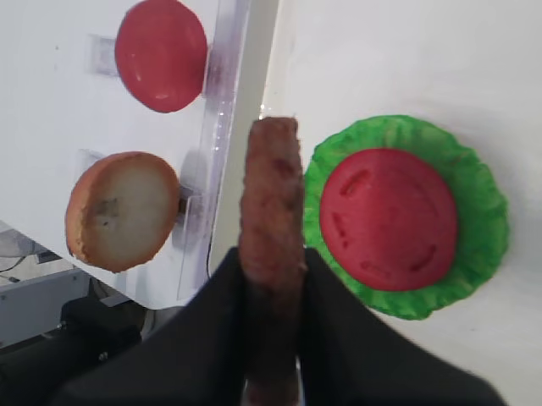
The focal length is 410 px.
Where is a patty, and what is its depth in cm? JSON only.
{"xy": [271, 187], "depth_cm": 10.2}
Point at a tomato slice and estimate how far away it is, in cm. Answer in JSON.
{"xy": [389, 218], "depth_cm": 23.8}
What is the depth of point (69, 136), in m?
0.440
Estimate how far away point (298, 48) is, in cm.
29.3
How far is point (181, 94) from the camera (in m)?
0.307
